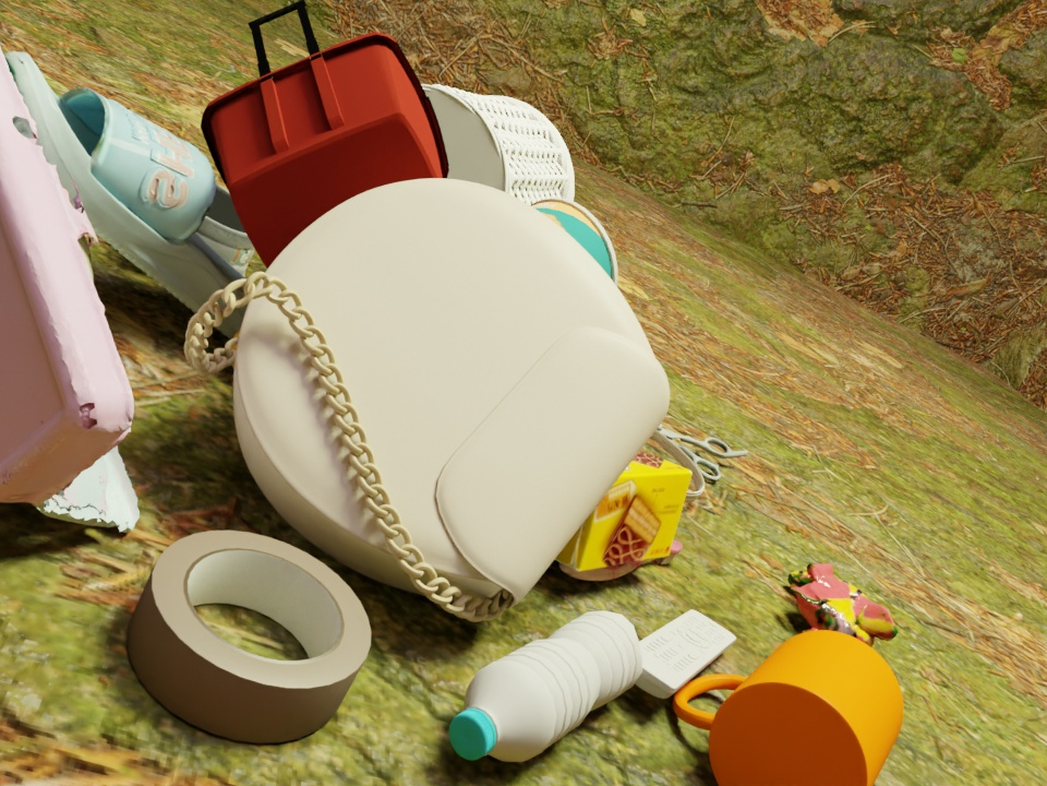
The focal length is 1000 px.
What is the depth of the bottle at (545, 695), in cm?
46.9
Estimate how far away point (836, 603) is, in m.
0.71
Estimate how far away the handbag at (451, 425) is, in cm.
52.8
